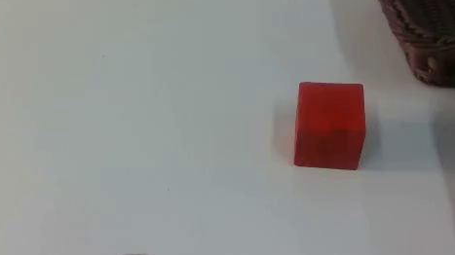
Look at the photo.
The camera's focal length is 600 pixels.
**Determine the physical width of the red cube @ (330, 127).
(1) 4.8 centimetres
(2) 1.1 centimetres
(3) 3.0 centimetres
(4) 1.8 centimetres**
(1)

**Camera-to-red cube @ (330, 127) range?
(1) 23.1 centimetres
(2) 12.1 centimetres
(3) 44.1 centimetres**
(3)

